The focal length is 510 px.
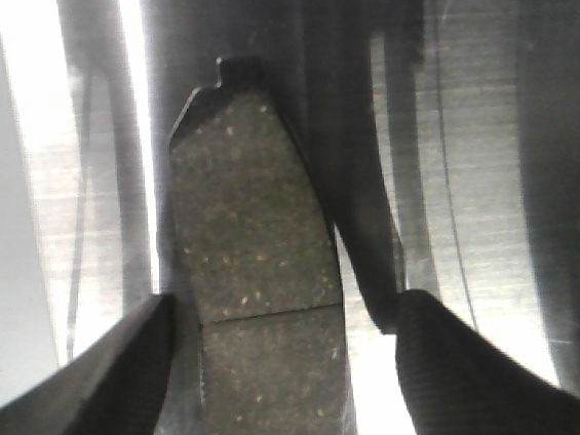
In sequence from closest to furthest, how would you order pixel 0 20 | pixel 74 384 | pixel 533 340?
pixel 74 384, pixel 0 20, pixel 533 340

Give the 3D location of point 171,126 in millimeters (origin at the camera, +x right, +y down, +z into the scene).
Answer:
(-28, -22, 122)

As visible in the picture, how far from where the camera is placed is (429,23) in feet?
0.395

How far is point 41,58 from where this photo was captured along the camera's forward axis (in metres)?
0.116

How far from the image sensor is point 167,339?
0.407 feet

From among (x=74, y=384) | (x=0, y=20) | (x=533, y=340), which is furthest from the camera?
(x=533, y=340)

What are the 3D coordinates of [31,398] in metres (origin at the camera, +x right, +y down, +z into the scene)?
(-0.038, 0.027, 0.076)

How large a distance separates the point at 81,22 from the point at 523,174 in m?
0.114

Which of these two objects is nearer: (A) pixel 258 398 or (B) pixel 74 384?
(B) pixel 74 384

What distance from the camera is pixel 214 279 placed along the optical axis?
0.119 m

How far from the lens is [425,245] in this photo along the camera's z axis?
135mm

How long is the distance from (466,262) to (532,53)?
0.179ft

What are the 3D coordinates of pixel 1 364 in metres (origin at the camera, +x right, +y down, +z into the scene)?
(-0.078, 0.040, 0.140)

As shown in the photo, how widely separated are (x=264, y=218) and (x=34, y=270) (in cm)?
6.5

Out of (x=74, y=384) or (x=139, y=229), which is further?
(x=139, y=229)

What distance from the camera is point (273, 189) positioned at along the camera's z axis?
116mm

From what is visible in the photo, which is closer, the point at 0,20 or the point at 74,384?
the point at 74,384

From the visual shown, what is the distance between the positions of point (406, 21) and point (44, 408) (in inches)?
4.20

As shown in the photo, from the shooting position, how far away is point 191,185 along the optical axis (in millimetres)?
115

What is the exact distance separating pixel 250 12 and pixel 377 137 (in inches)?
1.67

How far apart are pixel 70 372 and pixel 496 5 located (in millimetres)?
119

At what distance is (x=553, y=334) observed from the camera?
0.473 feet

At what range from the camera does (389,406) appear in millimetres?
143
